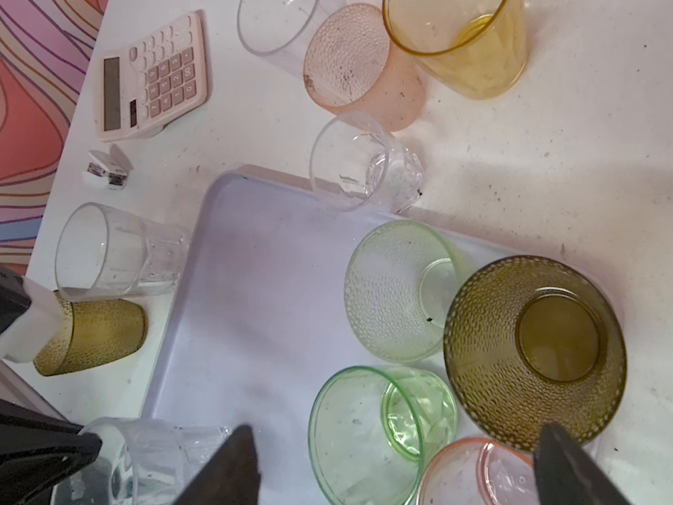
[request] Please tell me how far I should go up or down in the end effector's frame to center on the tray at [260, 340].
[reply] 0.188 meters down
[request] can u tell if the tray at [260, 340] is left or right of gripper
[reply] Left
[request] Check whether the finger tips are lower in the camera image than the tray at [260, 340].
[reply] Yes
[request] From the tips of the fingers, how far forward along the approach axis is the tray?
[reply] Around 0.232 meters
